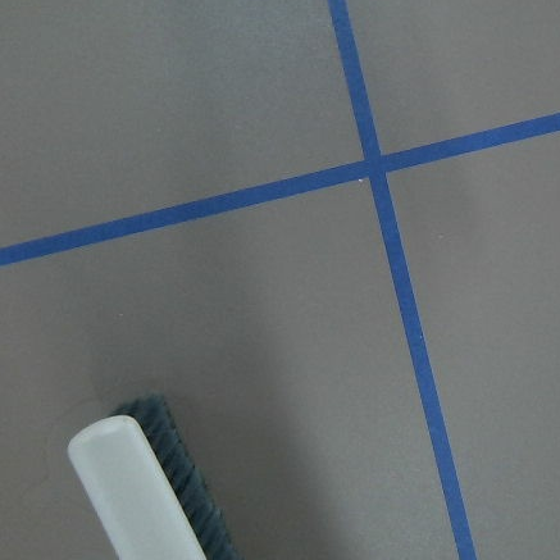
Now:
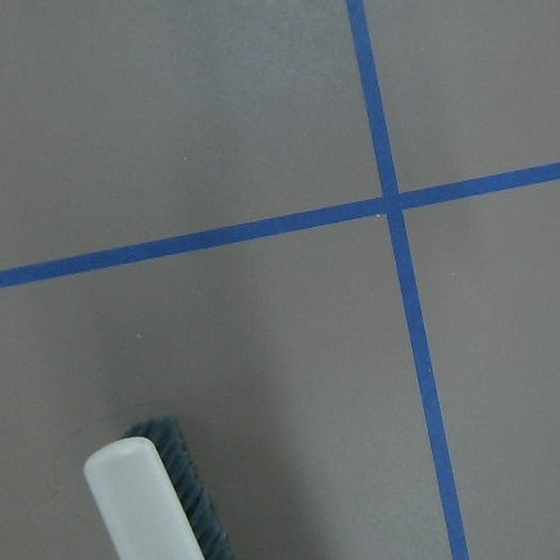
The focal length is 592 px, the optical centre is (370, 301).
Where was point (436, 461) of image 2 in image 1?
[431, 431]
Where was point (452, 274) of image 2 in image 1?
[440, 238]
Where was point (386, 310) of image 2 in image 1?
[373, 278]
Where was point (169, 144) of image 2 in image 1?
[142, 115]
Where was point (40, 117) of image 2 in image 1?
[8, 93]
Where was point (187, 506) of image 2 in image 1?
[177, 485]
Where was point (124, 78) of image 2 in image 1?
[92, 49]
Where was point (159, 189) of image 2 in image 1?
[134, 162]
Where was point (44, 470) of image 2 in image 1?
[33, 455]
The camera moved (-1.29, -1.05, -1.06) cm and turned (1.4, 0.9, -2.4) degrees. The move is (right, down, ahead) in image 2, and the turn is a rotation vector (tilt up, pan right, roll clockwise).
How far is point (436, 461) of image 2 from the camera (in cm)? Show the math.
In image 1: (431, 431)
Lens distortion: small
Corrected for the turn = (431, 431) rotated by (-1.4, -0.9, 2.4) degrees = (416, 448)
Shift in x = 416 - 436 = -20 px
Pixels from centre = 416 - 370 = 46 px
Depth = (focal length * move right - pixels from centre * move ahead) / shift = (592 * (-1.29) - 46 * (-1.06)) / (-20) = (-763.68 - (-48.76)) / (-20) = -714.92 / (-20) = 35.7 cm
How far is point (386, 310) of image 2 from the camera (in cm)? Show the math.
In image 1: (373, 278)
Lens distortion: small
Corrected for the turn = (373, 278) rotated by (-1.4, -0.9, 2.4) degrees = (364, 292)
Shift in x = 364 - 386 = -22 px
Pixels from centre = 364 - 370 = -6 px
Depth = (focal length * move right - pixels from centre * move ahead) / shift = (592 * (-1.29) - (-6) * (-1.06)) / (-22) = (-763.68 - 6.36) / (-22) = -770.04 / (-22) = 35.0 cm
